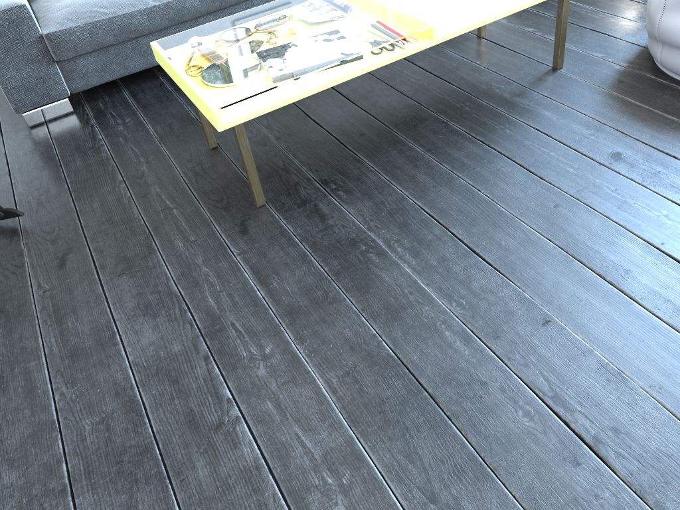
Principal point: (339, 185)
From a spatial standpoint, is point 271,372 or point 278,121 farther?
point 278,121

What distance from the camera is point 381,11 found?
10.9m

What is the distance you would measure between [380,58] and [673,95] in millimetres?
1039

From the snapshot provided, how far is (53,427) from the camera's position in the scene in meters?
1.27

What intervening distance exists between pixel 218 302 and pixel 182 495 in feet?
1.58

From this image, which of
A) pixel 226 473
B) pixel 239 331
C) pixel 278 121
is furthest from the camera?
pixel 278 121

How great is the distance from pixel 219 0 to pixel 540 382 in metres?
2.03

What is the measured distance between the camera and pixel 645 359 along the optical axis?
1199mm

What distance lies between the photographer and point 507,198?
5.44ft

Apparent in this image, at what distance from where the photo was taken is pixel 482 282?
142cm

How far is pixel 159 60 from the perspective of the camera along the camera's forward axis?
190cm

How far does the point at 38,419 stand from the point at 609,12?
2543mm

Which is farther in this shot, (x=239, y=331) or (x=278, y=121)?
(x=278, y=121)

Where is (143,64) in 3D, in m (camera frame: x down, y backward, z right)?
(-0.52, -2.53, -0.85)

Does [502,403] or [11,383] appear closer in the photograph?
[502,403]

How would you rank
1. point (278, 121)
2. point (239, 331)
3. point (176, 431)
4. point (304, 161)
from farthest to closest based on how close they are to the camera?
point (278, 121)
point (304, 161)
point (239, 331)
point (176, 431)

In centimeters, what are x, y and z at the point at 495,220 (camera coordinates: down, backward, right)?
(10, -159, 42)

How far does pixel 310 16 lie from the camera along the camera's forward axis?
11121mm

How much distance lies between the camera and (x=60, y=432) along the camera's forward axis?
4.17ft

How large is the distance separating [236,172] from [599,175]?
1128mm

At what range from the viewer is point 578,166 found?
5.67 feet

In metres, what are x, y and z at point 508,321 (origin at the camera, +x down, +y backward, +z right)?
(0.31, -1.32, 0.38)

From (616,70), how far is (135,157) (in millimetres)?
1777
